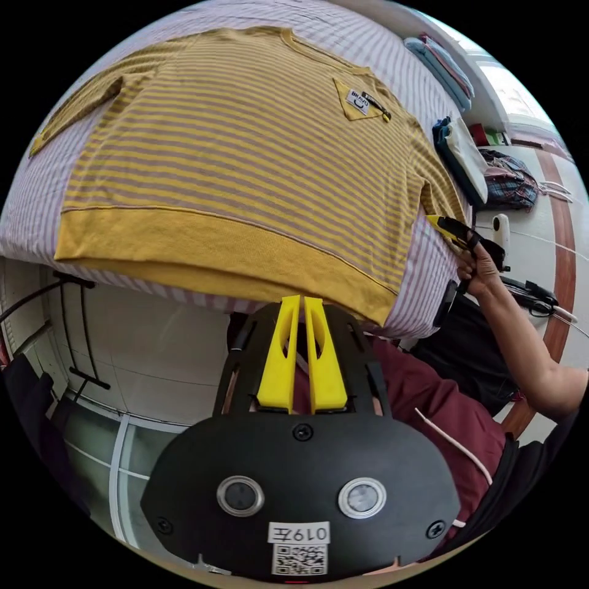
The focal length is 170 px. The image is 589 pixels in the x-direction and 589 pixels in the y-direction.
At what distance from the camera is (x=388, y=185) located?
21.1cm

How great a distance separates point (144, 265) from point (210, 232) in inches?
2.96

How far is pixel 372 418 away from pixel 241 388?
52 millimetres

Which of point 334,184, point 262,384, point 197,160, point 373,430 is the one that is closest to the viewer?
point 373,430

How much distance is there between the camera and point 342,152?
0.17 m

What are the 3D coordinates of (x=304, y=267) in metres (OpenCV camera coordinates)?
(0.008, -0.034, 0.189)

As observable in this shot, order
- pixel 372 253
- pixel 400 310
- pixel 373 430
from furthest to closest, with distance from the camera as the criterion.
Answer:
pixel 400 310
pixel 372 253
pixel 373 430

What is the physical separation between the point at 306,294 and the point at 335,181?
146 millimetres

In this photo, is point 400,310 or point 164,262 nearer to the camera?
point 164,262

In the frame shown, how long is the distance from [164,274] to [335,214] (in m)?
0.20

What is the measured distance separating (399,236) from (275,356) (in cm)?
26.1

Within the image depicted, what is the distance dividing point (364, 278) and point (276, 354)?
187mm

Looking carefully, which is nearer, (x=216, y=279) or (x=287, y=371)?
(x=287, y=371)

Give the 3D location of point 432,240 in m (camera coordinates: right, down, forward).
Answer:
(0.284, -0.122, 0.282)

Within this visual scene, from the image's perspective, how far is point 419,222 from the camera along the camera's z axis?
0.26 metres

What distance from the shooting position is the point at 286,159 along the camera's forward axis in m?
0.15

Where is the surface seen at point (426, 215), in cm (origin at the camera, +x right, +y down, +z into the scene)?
(26.0, -16.6, 26.1)

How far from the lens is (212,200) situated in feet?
0.46

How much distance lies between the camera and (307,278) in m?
0.19

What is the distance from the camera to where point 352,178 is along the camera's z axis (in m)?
0.19

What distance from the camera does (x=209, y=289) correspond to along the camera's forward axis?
6.38 inches

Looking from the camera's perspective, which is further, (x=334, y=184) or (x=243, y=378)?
(x=334, y=184)

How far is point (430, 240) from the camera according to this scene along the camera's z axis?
0.919 ft
